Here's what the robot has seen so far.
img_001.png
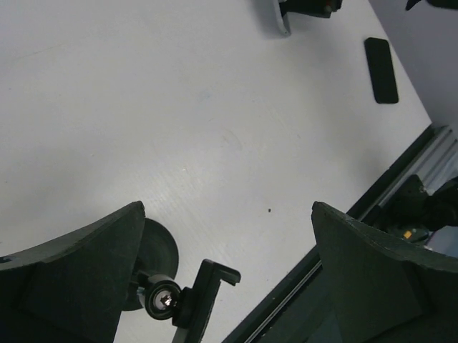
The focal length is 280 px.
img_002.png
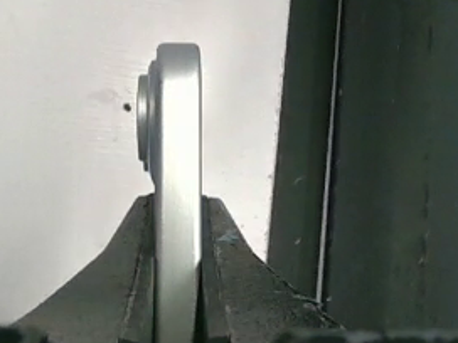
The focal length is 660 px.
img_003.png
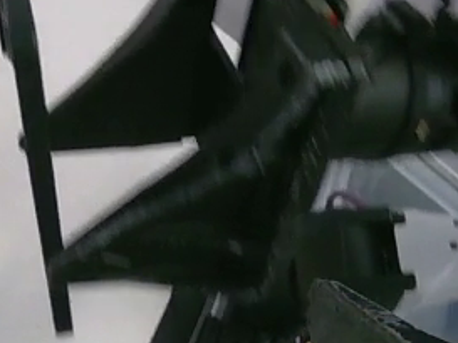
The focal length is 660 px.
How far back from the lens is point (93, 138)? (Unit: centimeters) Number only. 28.8
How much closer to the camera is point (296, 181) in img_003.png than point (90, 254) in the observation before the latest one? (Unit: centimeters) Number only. 18.2
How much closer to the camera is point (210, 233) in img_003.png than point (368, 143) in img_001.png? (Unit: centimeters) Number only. 32.7
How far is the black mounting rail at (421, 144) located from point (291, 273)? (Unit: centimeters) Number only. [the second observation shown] 12.2
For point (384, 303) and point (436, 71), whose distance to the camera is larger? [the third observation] point (384, 303)
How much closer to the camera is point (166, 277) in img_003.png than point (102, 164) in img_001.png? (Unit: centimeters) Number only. 10.4
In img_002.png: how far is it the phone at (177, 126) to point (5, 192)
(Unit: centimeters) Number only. 31.6
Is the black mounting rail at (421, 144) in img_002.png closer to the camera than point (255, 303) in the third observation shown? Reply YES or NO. YES
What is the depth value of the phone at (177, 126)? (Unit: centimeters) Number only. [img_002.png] 11.2
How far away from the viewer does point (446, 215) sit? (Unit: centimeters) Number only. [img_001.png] 45.1
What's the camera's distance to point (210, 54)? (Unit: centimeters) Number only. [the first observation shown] 43.6
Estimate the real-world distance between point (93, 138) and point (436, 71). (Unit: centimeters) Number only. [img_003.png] 14.1
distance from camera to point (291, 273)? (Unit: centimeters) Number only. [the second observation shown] 41.9
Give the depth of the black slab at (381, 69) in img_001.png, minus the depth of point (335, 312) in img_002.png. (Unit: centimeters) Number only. 19.1
